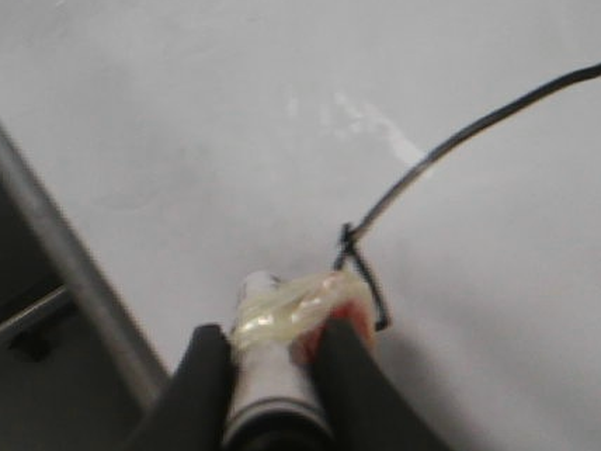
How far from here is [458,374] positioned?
0.193m

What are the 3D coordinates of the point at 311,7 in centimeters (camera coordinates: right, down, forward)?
(0.4, -7.5, 23.2)

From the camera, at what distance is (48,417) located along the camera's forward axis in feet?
4.156

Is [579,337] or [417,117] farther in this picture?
[417,117]

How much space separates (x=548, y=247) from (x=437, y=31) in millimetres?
70

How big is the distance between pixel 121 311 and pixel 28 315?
1.112 meters

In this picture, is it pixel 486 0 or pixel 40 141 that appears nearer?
pixel 486 0

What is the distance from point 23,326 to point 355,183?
124.1cm

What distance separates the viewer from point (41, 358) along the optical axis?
1330 mm

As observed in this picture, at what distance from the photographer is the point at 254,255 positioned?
243mm

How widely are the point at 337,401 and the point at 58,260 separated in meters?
0.256

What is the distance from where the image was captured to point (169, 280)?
0.272 m

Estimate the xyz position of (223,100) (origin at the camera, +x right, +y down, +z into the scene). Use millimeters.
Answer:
(-29, -47, 258)

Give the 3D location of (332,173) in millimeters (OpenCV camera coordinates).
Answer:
(10, -17, 223)

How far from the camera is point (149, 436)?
0.080 meters

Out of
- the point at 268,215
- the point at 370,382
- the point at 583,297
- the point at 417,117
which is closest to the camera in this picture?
the point at 370,382

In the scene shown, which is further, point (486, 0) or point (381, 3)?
point (381, 3)

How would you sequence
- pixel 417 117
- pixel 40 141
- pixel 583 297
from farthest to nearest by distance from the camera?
pixel 40 141 > pixel 417 117 > pixel 583 297

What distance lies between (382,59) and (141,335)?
0.489 ft

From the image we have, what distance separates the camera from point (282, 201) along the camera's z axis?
0.775ft

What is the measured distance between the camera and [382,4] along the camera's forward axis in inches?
8.42

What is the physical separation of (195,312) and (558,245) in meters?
0.137

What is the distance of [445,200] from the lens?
0.197m
